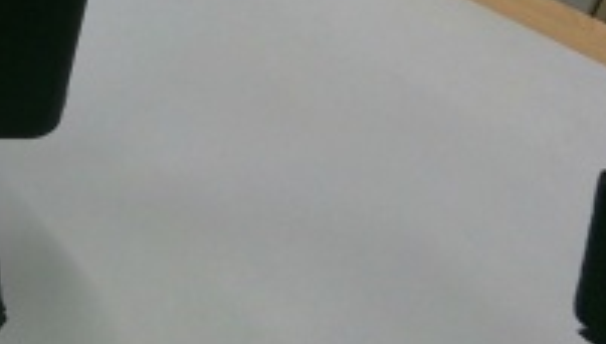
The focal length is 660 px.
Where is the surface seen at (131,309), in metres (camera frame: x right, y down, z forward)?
(-0.066, 0.052, 0.245)

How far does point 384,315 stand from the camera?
262mm

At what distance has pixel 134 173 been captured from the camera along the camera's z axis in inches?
11.69

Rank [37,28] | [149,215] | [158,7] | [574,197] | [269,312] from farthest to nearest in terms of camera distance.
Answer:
[158,7], [574,197], [149,215], [269,312], [37,28]

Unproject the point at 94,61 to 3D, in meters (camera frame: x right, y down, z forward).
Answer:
(-0.117, -0.062, 0.356)

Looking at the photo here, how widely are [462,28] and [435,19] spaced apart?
0.018 m

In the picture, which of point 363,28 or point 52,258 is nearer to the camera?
point 52,258

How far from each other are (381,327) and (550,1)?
36.1cm

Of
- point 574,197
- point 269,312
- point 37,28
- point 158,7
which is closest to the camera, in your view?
point 37,28

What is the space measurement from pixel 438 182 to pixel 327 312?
0.323 ft

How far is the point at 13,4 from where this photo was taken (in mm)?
163

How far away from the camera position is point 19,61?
182 millimetres

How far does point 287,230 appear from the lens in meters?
0.286

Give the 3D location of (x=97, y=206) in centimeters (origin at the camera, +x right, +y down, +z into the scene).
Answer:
(-9.0, 1.5, 28.0)

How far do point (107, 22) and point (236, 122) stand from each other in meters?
0.119

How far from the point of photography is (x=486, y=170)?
1.098 feet

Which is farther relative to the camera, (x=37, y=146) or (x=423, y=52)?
(x=423, y=52)

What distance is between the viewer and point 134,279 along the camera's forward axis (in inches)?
10.04

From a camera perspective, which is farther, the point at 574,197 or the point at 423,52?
the point at 423,52

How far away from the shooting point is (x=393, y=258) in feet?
0.932

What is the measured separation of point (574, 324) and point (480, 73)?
6.71 inches

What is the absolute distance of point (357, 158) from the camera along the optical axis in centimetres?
32.8

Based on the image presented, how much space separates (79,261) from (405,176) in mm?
157
